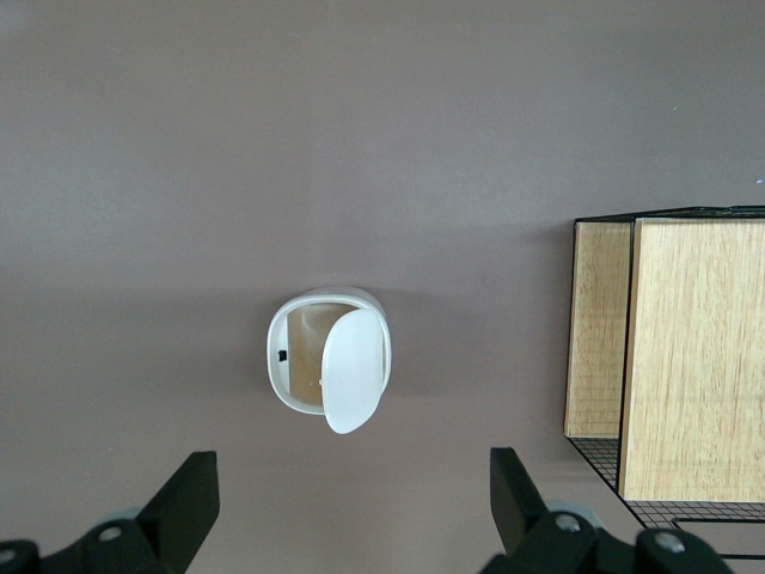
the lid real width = 65 mm
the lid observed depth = 491 mm
